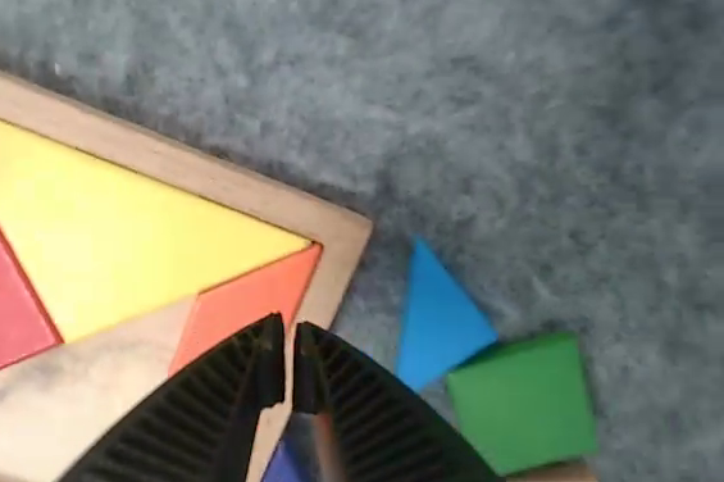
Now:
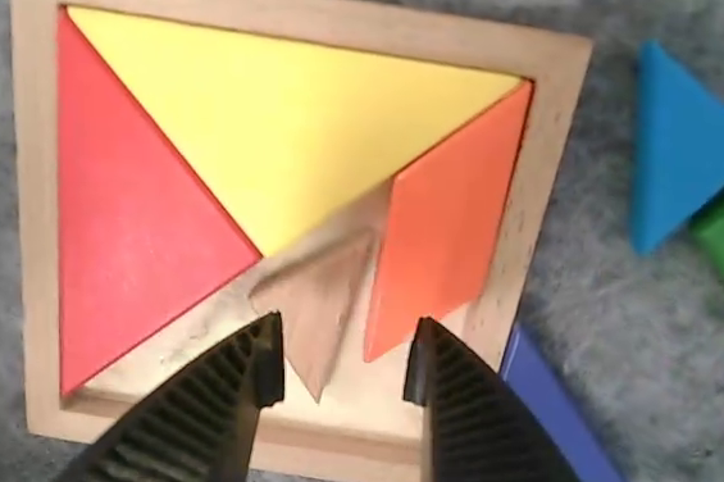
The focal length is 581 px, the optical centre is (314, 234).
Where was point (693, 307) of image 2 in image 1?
hidden
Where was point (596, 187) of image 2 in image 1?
[370, 339]
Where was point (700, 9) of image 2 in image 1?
[463, 219]
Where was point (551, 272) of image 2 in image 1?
hidden
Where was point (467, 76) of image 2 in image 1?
[268, 230]
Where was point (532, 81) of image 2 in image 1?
[321, 244]
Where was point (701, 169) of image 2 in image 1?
[444, 345]
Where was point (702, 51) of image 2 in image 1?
[461, 251]
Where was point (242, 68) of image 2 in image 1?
[79, 180]
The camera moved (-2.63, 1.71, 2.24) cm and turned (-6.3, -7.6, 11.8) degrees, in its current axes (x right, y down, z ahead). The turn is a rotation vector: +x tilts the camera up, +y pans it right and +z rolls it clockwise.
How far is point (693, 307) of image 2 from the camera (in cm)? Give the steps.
Same point in image 1: hidden, so can't triangulate
Depth by eye ≈ 14.8 cm
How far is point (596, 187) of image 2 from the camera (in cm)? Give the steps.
Same point in image 1: (370, 339)
Lens distortion: small
Without the rotation = (370, 339) rotated by (6.3, 7.6, -11.8) degrees = (462, 254)
Shift in x = 462 - 596 = -134 px
Pixels from centre = 462 - 314 = 148 px
Depth = (focal length · move right - pixels from centre · move ahead) / shift = (581 · (-2.63) - 148 · 2.24) / (-134) = (-1528.03 - 331.52) / (-134) = -1859.55 / (-134) = 13.9 cm
